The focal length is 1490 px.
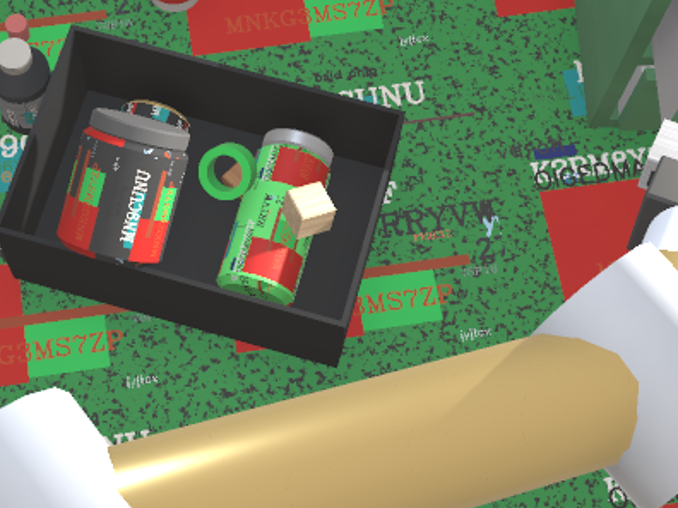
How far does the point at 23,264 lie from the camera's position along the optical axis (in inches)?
50.24

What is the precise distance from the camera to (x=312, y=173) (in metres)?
1.29

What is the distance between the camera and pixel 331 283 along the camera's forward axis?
1335 mm

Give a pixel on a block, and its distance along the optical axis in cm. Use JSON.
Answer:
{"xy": [309, 209], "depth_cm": 123.3}

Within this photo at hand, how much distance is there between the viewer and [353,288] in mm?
1211

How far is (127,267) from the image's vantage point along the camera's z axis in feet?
3.96

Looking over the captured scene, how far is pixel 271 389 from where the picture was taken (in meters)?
1.30

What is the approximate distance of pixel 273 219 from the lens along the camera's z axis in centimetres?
126.2

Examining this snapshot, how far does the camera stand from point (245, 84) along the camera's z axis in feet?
4.23

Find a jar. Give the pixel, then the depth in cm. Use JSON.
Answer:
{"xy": [264, 224], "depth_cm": 126.1}

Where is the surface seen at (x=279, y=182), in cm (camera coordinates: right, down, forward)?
(-5.1, -6.2, 127.4)

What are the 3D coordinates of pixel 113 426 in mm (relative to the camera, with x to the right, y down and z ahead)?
(-194, 149, 1282)

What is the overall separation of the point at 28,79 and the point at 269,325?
1.001ft

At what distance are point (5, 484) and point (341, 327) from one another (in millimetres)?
566
